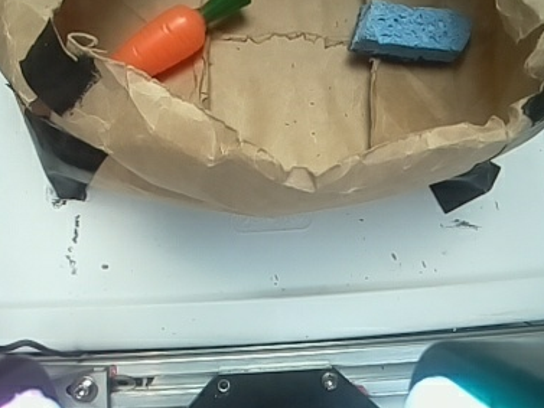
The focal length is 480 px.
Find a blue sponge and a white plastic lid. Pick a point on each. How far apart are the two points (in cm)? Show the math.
Blue sponge: pixel (411, 29), depth ≈ 27.1 cm
White plastic lid: pixel (284, 270), depth ≈ 28.6 cm
Gap in the image plane ≈ 15.9 cm
Depth gap = 28.6 − 27.1 = 1.5 cm
Total distance = √(gap in the image plane² + depth gap²) = √(15.9² + 1.5²) = 16.0 cm
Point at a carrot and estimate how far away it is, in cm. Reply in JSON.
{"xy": [172, 33], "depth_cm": 28.0}
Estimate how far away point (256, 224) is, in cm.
28.9
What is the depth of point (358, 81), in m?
0.294
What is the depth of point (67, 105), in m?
0.187
